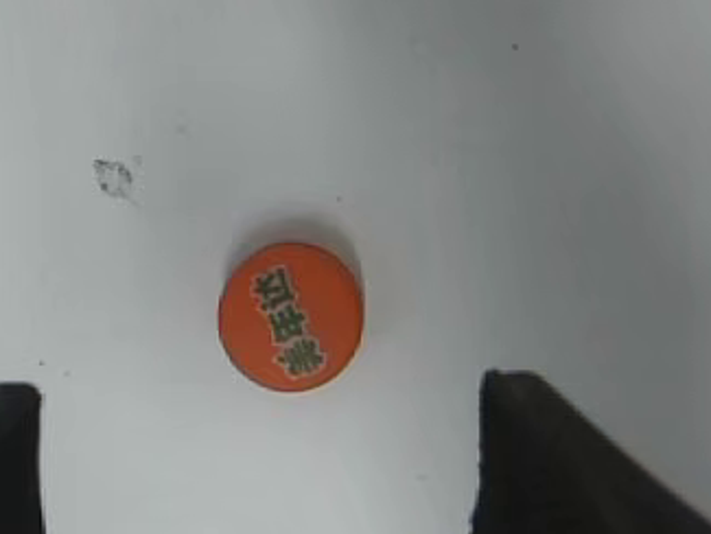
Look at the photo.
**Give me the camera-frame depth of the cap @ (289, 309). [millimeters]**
Looks like 199 mm.

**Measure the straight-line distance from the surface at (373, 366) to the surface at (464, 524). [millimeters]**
It's about 36 mm.

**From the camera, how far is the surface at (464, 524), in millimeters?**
218 mm, roughly.

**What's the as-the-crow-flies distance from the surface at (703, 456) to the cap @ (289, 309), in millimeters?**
I'd say 86 mm.

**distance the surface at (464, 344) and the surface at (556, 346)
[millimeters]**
approx 18 mm

